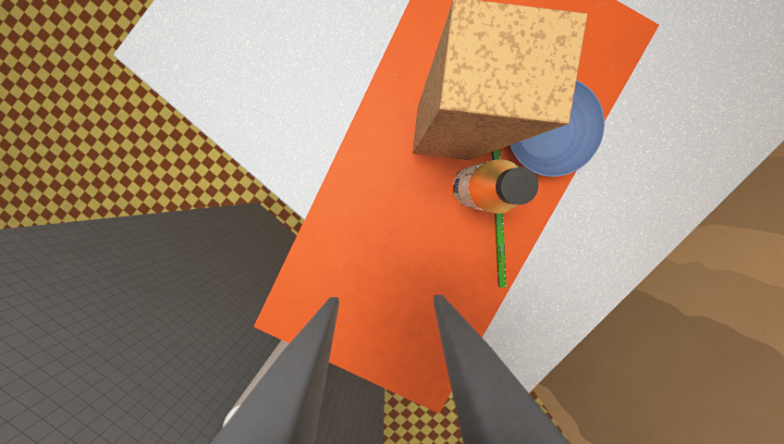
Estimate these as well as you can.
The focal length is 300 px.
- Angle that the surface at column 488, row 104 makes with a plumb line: 90 degrees
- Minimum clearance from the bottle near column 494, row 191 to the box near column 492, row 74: 9 mm
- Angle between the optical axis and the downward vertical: 6 degrees
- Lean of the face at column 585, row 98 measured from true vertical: 38 degrees
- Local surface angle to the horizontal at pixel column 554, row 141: 0 degrees
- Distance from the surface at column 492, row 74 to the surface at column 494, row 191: 113 mm
